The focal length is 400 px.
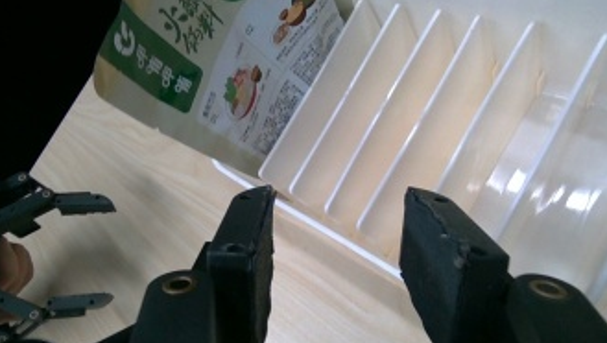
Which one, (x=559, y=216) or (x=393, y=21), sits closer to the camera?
(x=559, y=216)

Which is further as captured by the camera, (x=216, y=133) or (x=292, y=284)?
(x=292, y=284)

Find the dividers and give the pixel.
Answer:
[423, 106]

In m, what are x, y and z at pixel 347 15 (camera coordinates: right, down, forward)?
(0.027, -0.096, 0.251)

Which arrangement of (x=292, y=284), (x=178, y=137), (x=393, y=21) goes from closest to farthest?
1. (x=178, y=137)
2. (x=393, y=21)
3. (x=292, y=284)

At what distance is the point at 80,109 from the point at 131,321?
0.959 feet

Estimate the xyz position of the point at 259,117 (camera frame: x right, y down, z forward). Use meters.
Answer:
(-0.024, -0.029, 0.218)

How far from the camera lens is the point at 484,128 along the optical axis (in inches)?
7.52

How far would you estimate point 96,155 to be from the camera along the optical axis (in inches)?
17.17

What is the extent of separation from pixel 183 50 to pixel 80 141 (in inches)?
14.30

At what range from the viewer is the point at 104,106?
1.527 ft

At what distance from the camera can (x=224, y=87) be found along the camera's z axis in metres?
0.193

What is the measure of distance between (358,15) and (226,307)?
21.5cm

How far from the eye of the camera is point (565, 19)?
7.10 inches

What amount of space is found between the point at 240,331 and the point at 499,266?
0.157 feet

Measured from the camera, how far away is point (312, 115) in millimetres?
237

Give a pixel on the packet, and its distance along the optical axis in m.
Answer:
(231,50), 0.191 m

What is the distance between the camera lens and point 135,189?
38.6cm

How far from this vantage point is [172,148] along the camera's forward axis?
379 millimetres
